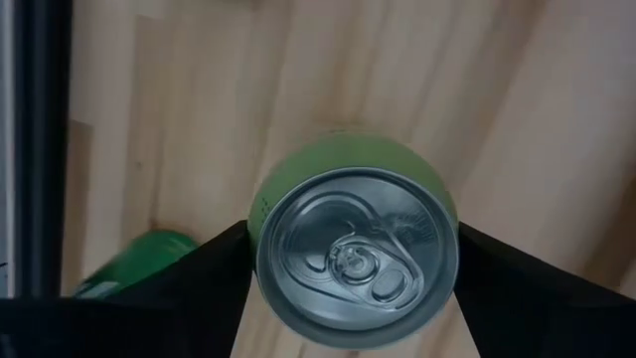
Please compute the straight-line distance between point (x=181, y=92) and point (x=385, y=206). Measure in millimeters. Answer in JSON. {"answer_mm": 175}
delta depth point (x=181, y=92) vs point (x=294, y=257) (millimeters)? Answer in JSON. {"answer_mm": 122}
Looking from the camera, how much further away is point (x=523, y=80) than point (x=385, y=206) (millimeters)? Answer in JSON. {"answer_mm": 119}
